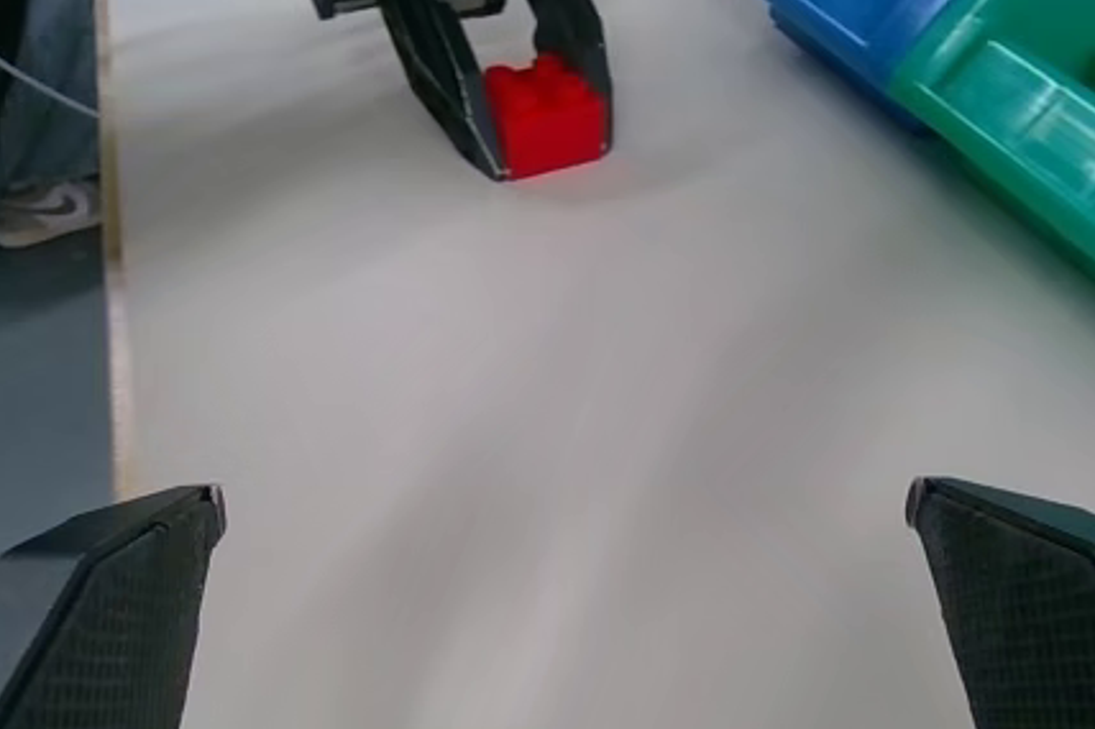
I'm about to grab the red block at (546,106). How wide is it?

32 mm.

